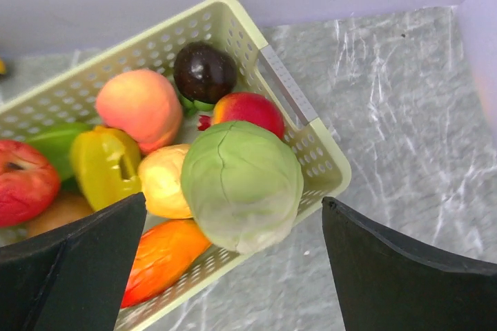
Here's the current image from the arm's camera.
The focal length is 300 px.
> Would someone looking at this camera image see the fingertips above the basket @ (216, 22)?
No.
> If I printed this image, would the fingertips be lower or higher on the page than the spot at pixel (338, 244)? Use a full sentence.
In the image, the fingertips appear higher than the spot at pixel (338, 244).
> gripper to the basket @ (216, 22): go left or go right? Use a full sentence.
With the gripper as reference, the basket sits to the left.
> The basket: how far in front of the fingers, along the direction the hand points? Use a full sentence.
The fingertips would draw level with the basket after a forward move of 20 cm.
